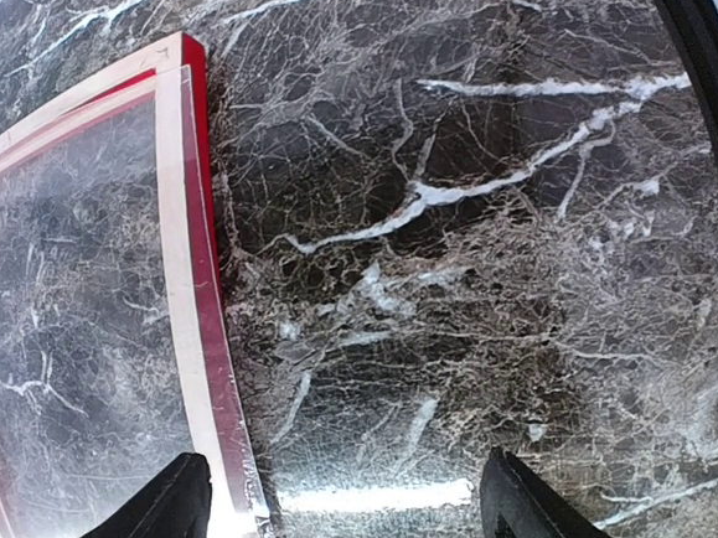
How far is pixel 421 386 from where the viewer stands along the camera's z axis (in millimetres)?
164

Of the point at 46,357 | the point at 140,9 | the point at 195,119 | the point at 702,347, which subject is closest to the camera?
the point at 702,347

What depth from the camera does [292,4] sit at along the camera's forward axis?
17.3 centimetres

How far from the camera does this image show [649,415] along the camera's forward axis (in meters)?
0.139

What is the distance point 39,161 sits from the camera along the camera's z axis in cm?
22.5

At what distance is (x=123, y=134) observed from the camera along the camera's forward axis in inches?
7.94

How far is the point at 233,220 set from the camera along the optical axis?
18.4 cm

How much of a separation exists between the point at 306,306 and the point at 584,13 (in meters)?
0.174

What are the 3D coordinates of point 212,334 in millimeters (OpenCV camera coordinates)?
(-63, 28, 174)

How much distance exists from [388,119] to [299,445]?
14.6 cm

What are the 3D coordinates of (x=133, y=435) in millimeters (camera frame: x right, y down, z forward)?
(-129, 97, 208)

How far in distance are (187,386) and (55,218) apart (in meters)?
0.152

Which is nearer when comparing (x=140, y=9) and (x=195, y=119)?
(x=195, y=119)

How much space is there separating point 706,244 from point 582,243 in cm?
5.7

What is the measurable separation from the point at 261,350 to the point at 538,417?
0.396ft

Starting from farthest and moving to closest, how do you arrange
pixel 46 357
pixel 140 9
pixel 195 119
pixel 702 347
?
pixel 46 357 → pixel 140 9 → pixel 195 119 → pixel 702 347

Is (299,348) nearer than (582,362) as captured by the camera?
No

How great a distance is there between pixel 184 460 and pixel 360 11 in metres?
0.181

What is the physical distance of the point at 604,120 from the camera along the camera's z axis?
0.463ft

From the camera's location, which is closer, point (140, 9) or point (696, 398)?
point (696, 398)

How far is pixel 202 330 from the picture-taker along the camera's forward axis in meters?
0.169

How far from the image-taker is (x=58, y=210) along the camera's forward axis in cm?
21.9

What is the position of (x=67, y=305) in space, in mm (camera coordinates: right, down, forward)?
(-179, 23, 219)
